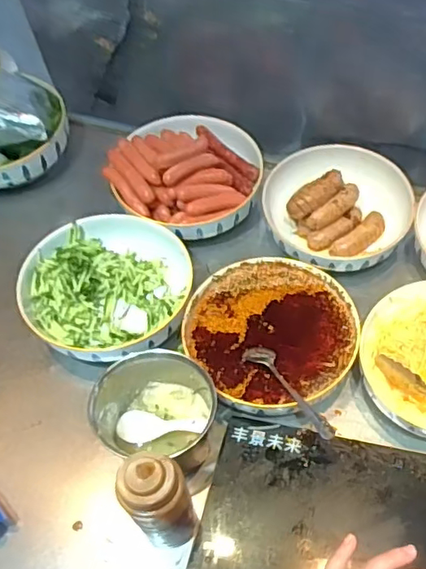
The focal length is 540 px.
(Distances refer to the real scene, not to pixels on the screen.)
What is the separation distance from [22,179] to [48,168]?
0.150 feet

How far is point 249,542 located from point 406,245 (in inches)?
20.06

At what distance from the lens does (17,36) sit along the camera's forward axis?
149.8 cm

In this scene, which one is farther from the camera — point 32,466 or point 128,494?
point 32,466

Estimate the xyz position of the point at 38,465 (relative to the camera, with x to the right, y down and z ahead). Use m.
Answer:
(-0.221, 0.231, 0.687)

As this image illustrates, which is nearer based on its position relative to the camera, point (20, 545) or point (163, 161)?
point (20, 545)

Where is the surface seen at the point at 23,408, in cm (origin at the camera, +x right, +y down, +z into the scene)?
(-24.9, 16.9, 73.9)

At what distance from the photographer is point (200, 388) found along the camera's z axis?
2.274 ft

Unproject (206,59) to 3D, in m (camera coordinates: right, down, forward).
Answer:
(-0.003, -0.686, 1.982)

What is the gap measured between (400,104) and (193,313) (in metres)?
0.50

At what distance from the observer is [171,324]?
0.73 m

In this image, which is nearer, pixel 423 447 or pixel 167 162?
pixel 423 447

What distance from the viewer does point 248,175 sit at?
90.5cm

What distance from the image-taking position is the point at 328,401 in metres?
0.70

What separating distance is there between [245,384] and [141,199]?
333mm

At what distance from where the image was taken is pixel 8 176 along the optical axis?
93.7 cm

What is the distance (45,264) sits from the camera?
80.8 centimetres

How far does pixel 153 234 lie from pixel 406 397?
1.412 ft

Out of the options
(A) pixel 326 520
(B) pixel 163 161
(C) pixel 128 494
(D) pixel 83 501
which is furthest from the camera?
(B) pixel 163 161

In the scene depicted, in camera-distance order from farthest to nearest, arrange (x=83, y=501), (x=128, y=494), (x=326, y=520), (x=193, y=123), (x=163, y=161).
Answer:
(x=193, y=123) → (x=163, y=161) → (x=83, y=501) → (x=326, y=520) → (x=128, y=494)

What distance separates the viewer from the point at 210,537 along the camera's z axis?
574 millimetres

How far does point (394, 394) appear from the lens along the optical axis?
677mm

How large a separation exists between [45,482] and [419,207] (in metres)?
0.65
